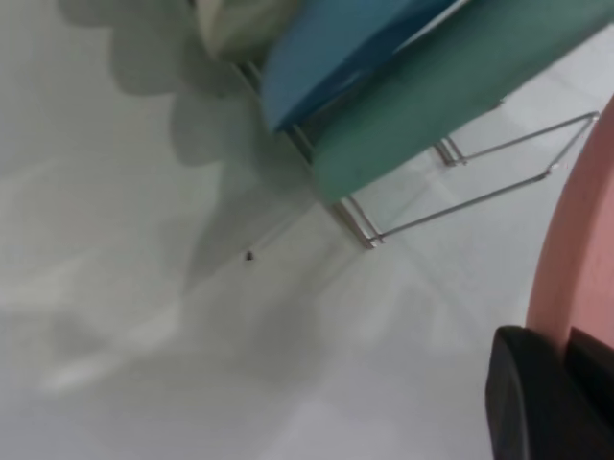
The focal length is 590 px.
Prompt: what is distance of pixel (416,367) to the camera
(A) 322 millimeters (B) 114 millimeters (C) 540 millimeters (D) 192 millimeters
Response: (A)

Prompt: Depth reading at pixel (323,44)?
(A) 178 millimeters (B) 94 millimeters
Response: (A)

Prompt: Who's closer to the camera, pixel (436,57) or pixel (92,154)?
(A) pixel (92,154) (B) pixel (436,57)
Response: (B)

